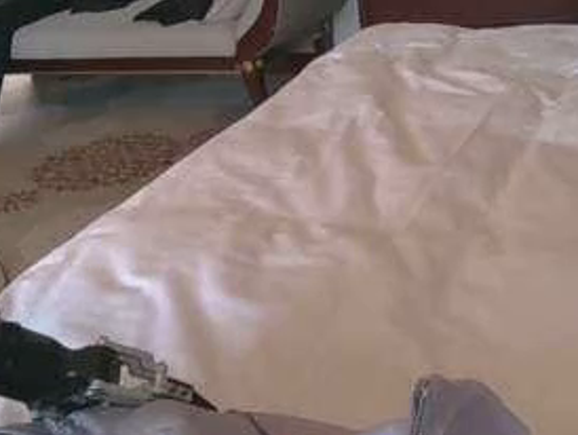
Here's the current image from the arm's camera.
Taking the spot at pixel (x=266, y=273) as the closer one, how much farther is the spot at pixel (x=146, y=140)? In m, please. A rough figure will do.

2.61

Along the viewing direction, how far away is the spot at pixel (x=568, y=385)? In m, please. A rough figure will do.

0.64

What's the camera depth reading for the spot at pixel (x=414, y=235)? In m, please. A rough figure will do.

0.90

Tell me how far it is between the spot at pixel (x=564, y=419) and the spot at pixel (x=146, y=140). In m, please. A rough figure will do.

3.01

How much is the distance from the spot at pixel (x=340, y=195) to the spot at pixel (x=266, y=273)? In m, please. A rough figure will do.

0.20

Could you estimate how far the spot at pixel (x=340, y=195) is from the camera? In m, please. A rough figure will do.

1.03

